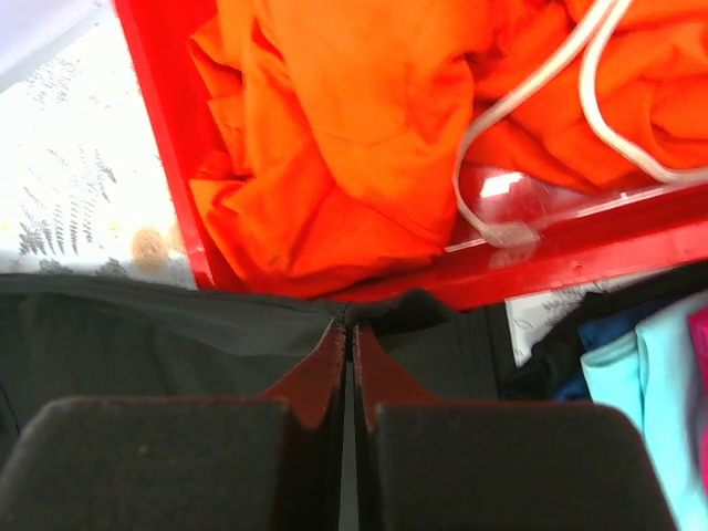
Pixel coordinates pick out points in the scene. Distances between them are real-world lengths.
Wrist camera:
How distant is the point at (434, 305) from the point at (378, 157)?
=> Approximately 76 mm.
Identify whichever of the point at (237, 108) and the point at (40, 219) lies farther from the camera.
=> The point at (40, 219).
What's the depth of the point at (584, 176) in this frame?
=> Approximately 201 mm.
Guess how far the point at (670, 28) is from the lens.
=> Approximately 156 mm.
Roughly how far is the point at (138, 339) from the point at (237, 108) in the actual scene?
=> Approximately 236 mm.
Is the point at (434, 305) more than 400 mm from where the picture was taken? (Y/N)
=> N.
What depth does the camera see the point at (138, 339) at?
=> Approximately 383 mm.
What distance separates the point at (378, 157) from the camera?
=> Approximately 197 mm.
